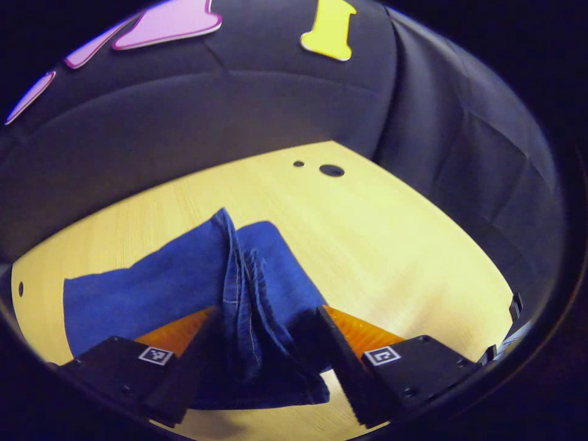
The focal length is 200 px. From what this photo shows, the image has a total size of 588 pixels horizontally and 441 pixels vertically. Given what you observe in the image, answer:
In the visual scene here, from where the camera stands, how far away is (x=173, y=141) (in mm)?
219

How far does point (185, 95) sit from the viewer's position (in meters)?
0.177

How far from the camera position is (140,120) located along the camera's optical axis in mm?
161

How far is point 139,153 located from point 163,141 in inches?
1.62

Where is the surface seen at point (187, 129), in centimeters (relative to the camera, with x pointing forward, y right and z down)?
(21.9, -14.6, -14.9)

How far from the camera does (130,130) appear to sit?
0.160m

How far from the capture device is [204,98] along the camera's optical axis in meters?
0.197

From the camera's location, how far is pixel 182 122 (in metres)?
0.206

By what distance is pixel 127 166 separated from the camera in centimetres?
19.3

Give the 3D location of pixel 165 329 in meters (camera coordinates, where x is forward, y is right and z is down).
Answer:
(0.075, -0.069, 0.070)

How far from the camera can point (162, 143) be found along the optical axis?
0.684 ft

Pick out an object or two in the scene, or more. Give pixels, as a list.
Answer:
- cuffs [247, 305]
